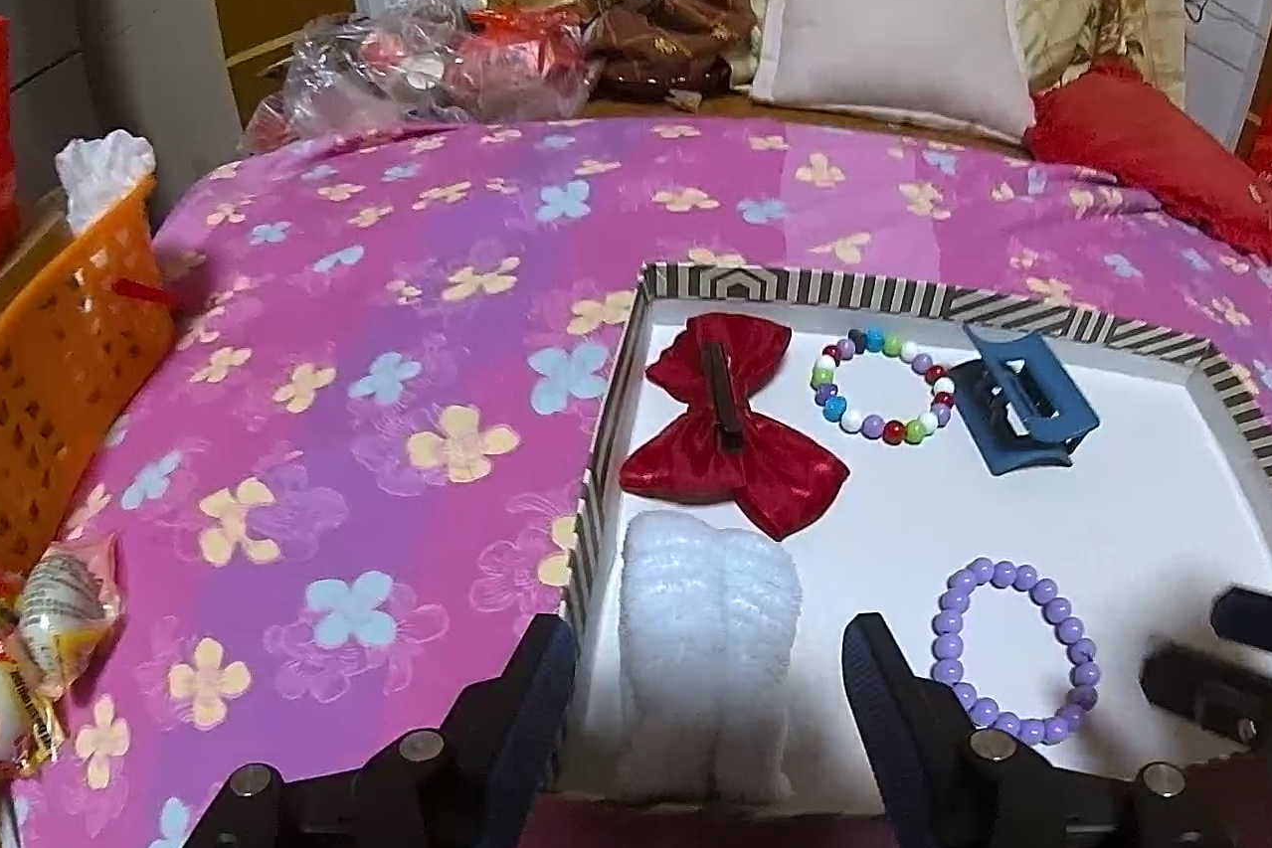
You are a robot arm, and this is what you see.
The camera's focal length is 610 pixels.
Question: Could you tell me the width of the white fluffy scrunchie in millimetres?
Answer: ~42 mm

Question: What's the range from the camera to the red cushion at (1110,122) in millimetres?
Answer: ~567 mm

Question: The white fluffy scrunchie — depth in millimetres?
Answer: ~148 mm

